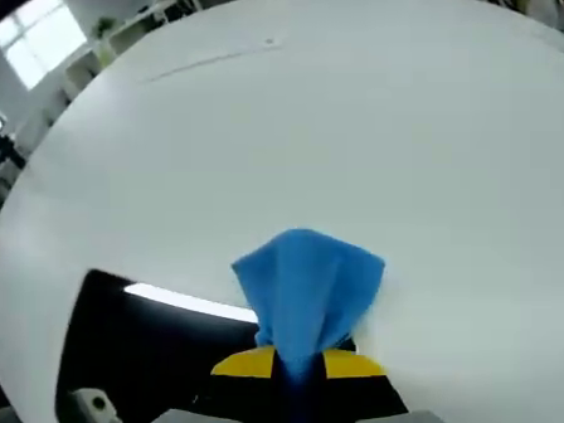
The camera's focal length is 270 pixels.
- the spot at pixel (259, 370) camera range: 79 mm
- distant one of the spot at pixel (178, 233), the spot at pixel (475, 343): the spot at pixel (178, 233)
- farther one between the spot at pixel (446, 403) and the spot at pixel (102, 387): the spot at pixel (102, 387)
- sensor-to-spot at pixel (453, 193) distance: 156 mm
